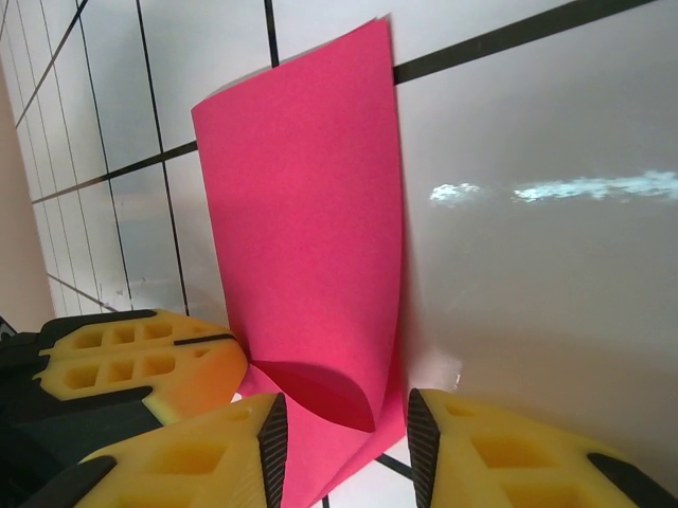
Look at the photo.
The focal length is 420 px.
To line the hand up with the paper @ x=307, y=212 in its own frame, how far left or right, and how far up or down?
left by 1.1cm / up by 3.0cm
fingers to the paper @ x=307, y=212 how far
5.8cm
